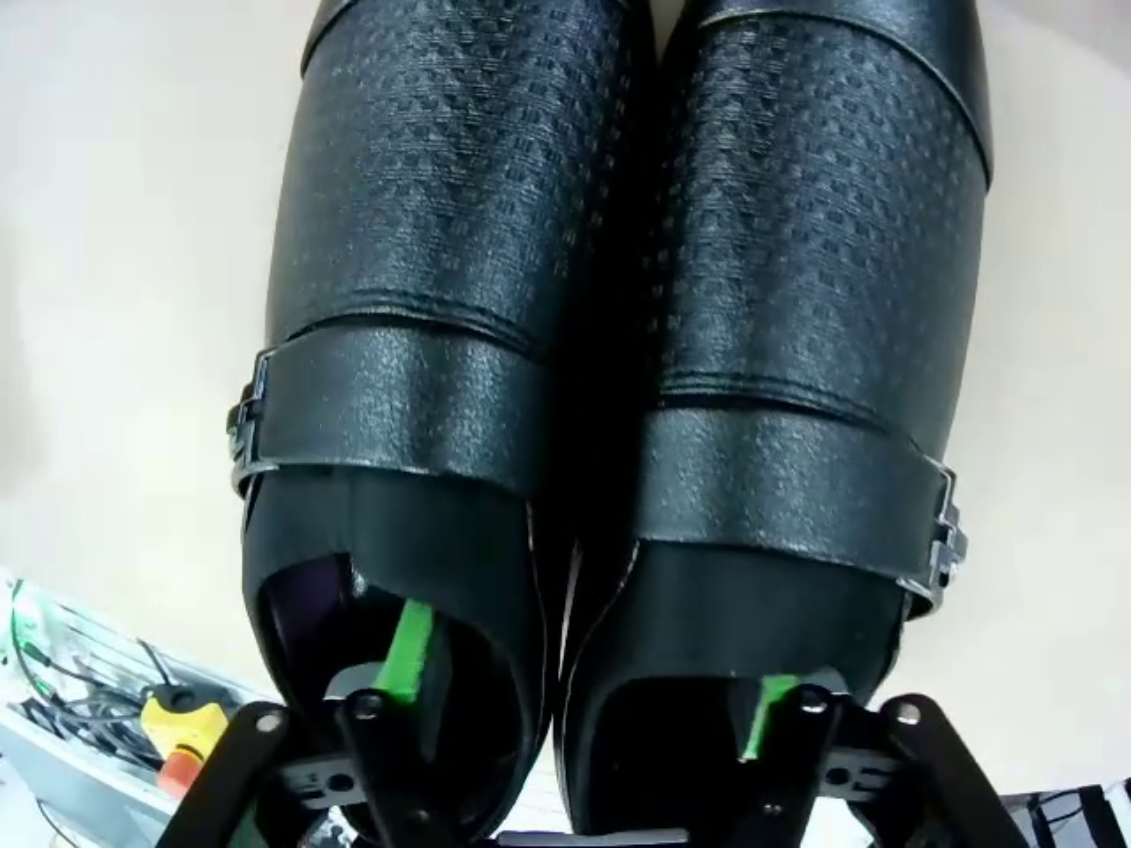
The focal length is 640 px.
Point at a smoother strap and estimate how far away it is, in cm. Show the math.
Location: (799, 484)
Edges: (787, 553), (825, 417)
Size in the image = sqrt((825 - 787)^2 + (553 - 417)^2) = 141 px
Physical size ≈ 2.1 cm
Distance = focal length * physical size / size in the image = 640 * 2.1 / 141 = 9.5 cm
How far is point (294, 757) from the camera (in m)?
0.095
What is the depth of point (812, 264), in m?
0.095
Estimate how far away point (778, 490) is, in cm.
9.3
